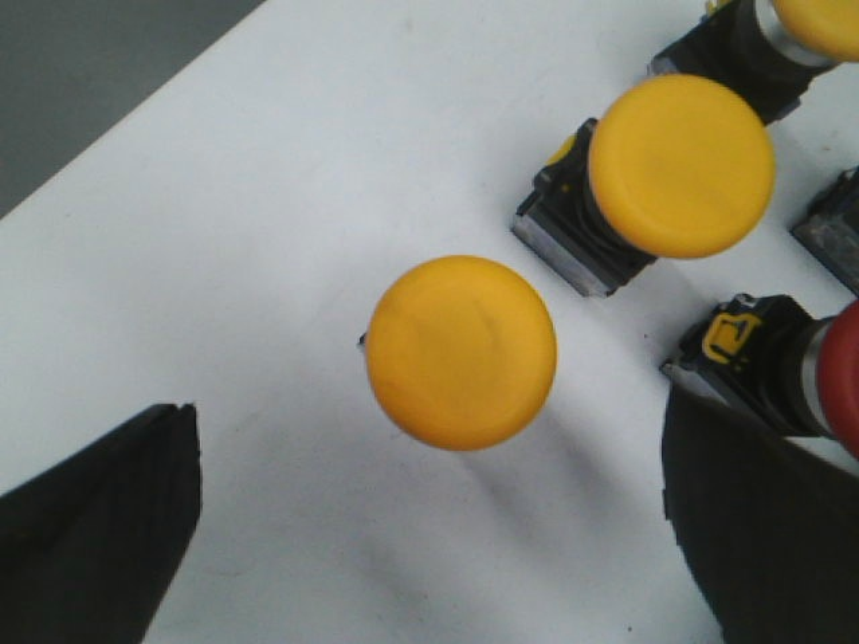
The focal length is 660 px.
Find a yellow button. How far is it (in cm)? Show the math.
Location: (463, 352)
Endpoints: (393, 284), (530, 421)
Size in pixels = √((530 − 393)² + (421 − 284)²) = 194 px
Actual size ≈ 3.8 cm
Distance = focal length × actual size ÷ size in pixels = 660 × 3.8 ÷ 194 = 12.9 cm
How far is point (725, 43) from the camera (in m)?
0.174
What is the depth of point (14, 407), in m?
0.191
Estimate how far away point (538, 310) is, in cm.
13.1
